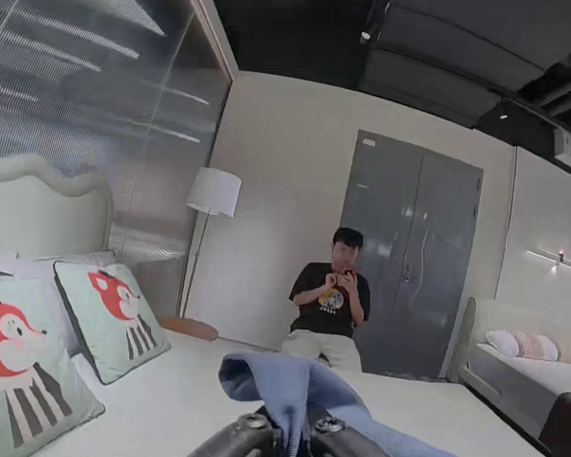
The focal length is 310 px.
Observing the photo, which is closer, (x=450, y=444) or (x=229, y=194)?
(x=450, y=444)

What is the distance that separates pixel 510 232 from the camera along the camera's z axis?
2.852 meters

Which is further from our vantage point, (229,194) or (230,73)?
(230,73)

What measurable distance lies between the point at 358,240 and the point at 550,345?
2.478 meters

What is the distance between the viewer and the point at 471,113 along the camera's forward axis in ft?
8.879

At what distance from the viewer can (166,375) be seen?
91.8 centimetres

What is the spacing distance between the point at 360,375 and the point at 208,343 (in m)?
0.714

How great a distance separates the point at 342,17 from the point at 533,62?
7.054ft

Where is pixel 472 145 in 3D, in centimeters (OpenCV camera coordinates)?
(203.8, -99.7, 295.2)

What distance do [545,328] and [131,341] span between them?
3.875 m

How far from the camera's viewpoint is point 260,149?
303.6 cm

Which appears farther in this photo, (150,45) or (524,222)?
(524,222)

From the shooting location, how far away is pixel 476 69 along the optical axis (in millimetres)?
2055

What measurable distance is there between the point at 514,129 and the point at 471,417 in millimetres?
3505

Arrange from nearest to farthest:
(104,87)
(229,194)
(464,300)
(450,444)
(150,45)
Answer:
(450,444) < (104,87) < (150,45) < (229,194) < (464,300)

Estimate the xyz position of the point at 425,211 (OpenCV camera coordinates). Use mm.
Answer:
(1422, -206, 2932)

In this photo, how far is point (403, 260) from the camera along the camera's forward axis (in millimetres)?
2908

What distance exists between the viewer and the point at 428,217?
2926mm

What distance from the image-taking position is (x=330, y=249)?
2.921 meters

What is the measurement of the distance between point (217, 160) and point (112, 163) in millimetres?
1631

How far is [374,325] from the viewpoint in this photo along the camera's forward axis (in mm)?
2873

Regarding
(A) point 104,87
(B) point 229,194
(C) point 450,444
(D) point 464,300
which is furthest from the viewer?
(D) point 464,300

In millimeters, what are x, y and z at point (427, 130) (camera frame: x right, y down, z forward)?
(1483, -1092, 2988)
